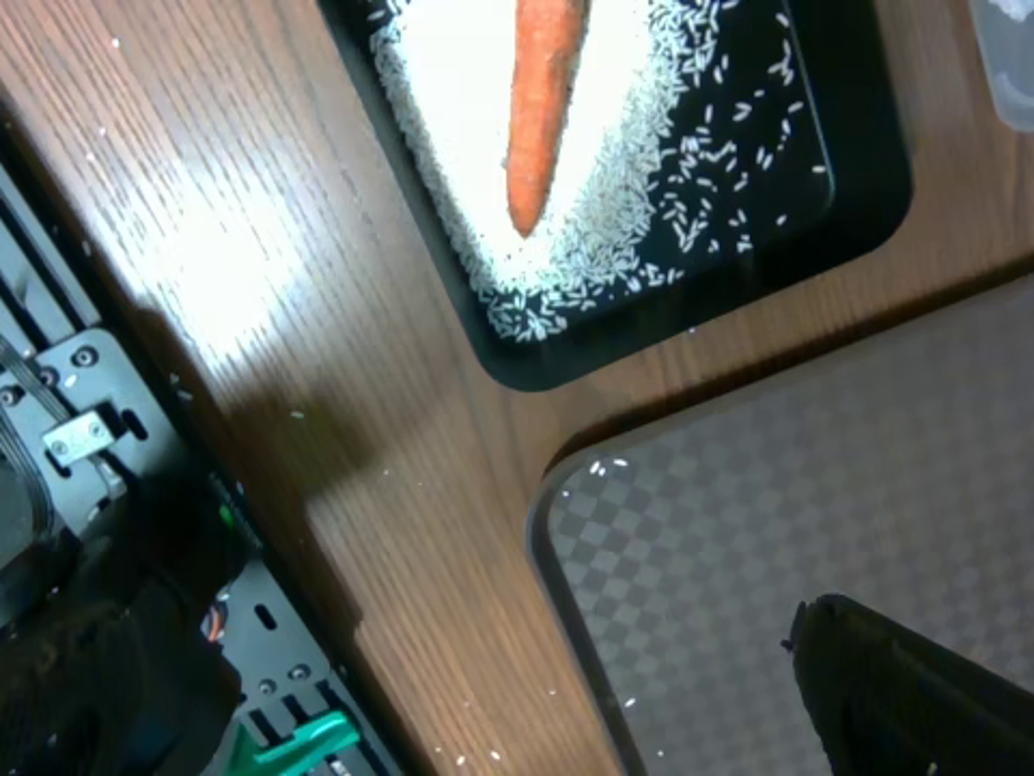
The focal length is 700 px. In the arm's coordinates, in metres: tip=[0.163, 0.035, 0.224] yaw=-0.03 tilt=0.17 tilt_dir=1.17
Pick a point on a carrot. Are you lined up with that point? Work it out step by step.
Carrot: at (552, 46)
Going straight down, the gripper lands at: (431, 309)
Error right in the image ≈ 0.046 m
Error up in the image ≈ 0.107 m
Image right, in the arm's axes = (cos(yaw), sin(yaw)) = (cos(-0.03), sin(-0.03)) = (1.000, -0.030)
Image up, in the arm's axes = (-sin(yaw), cos(yaw)) = (0.030, 1.000)
Move = error right × image right + error up × image up = 0.046 × (1.000, -0.030) + 0.107 × (0.030, 1.000) = (0.049, 0.106) m
New position = tip + move = (0.163, 0.035) + (0.049, 0.106) = (0.212, 0.141) m
Length of the move = √(0.049² + 0.106²) = 0.117 m
Lined up (within 0.02 m)? 0.117 ≥ 0.02, so no
